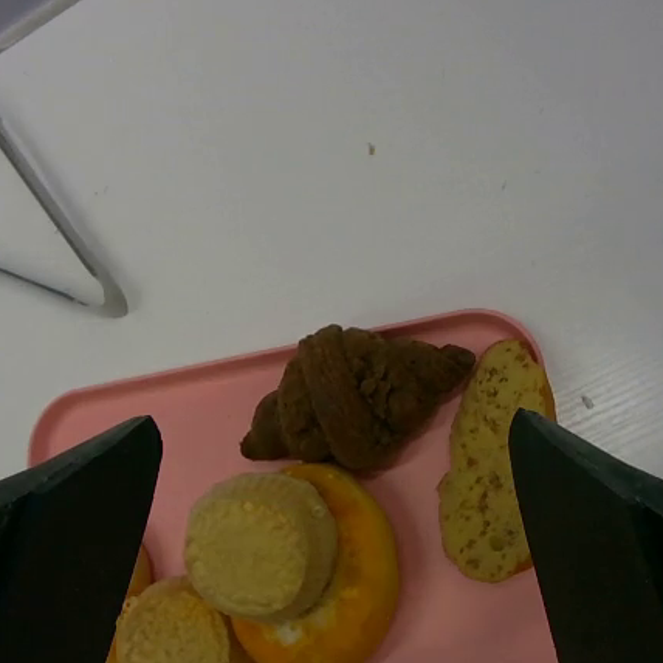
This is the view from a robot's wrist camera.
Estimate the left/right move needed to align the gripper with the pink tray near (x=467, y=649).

Right 57 millimetres.

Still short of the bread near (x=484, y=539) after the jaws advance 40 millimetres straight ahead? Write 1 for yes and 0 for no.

0

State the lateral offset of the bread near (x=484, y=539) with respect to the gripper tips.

Right 60 millimetres.

